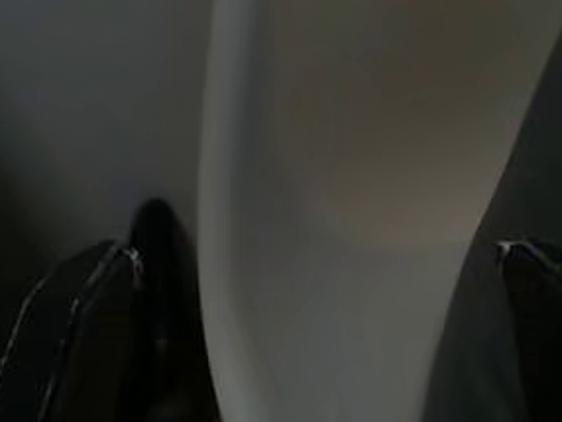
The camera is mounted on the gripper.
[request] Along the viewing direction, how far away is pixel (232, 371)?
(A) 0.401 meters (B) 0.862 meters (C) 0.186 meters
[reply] (A)
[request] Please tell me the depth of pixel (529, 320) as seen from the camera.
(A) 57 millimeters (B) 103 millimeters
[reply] (B)
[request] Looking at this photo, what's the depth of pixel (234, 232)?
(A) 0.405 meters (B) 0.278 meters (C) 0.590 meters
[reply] (A)
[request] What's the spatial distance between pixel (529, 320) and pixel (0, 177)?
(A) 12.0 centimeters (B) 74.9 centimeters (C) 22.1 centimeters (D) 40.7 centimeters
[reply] (B)
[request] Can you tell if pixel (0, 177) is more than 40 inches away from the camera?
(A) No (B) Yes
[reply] (A)
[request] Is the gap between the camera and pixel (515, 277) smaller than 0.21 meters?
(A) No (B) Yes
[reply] (B)
